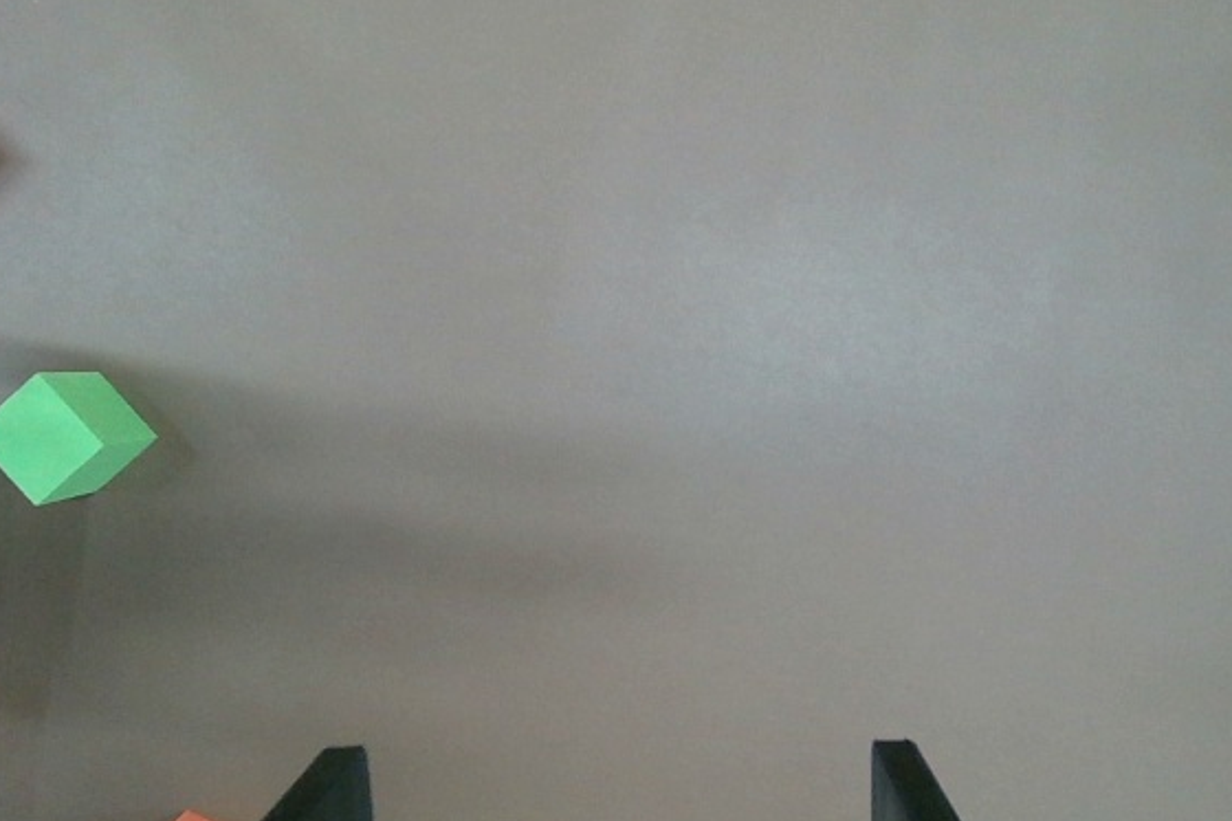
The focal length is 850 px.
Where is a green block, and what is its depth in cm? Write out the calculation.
Position in the image: (67, 434)
Edges: (19, 388), (104, 483)
Size in the image = sqrt((104 - 19)**2 + (483 - 388)**2) = 127 px
Physical size ~ 8.0 cm
Distance from the camera = focal length * physical size / size in the image = 850 * 8.0 / 127 = 53.5 cm
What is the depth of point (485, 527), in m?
0.61
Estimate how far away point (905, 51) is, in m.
0.57
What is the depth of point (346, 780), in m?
0.14
